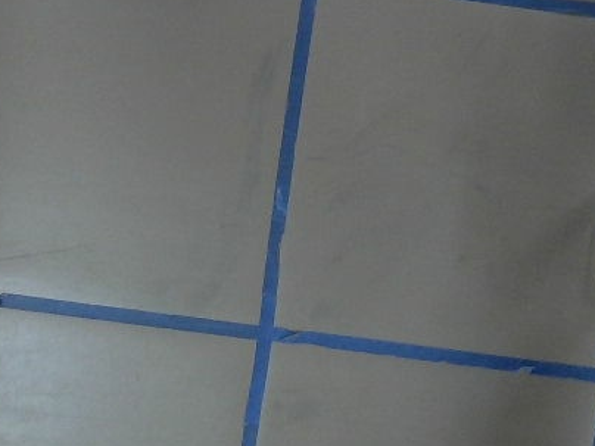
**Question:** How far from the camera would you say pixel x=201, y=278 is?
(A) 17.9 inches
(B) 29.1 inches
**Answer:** (A) 17.9 inches

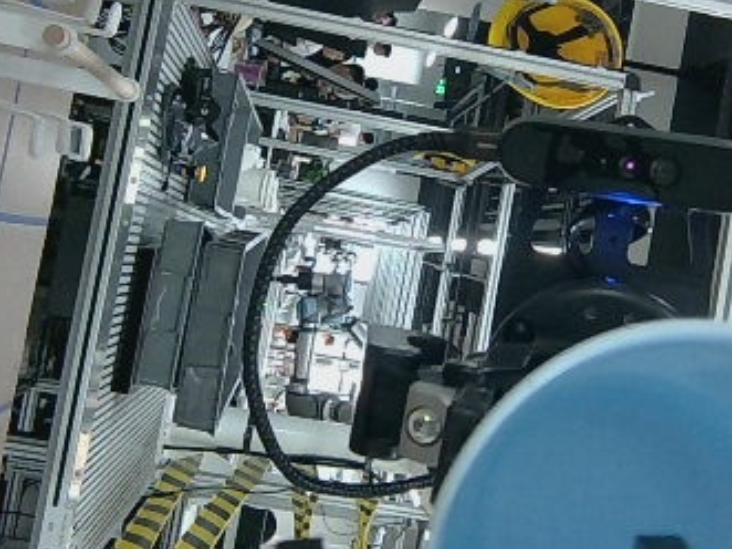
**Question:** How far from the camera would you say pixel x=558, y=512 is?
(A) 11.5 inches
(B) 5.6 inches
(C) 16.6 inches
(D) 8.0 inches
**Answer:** (D) 8.0 inches

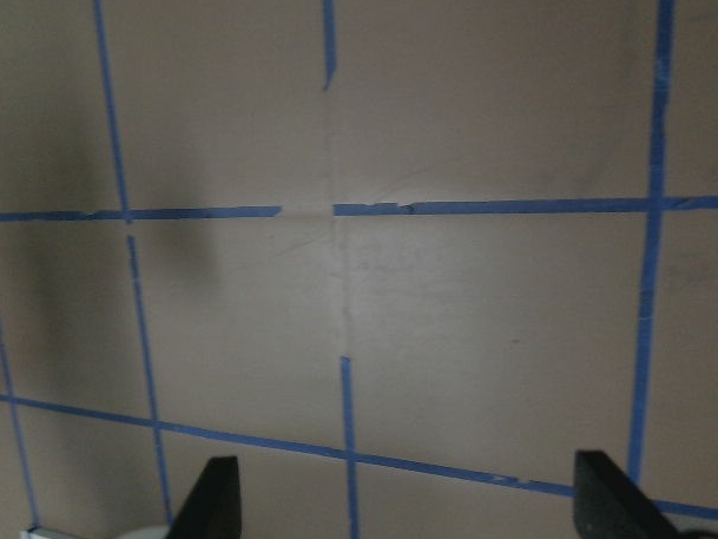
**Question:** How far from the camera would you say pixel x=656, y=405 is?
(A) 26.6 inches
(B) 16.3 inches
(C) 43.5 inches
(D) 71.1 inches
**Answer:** (B) 16.3 inches

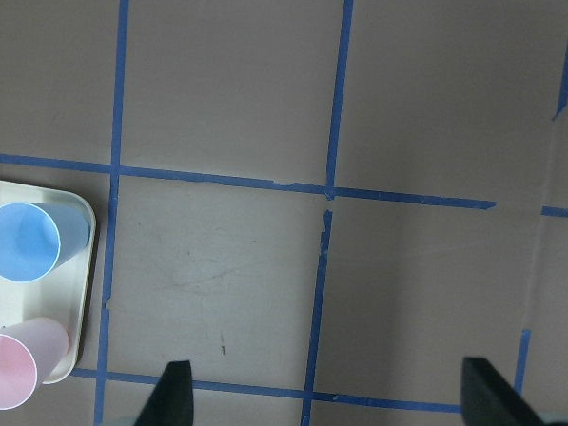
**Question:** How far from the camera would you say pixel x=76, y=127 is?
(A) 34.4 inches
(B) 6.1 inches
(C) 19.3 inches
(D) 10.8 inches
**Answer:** (C) 19.3 inches

